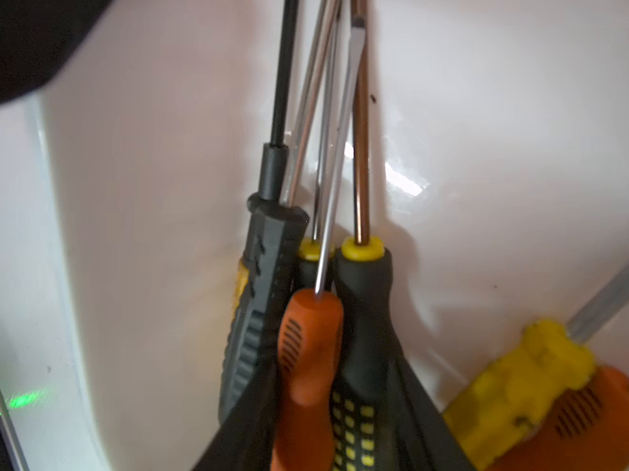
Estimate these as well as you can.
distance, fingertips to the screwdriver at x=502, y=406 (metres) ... 0.046
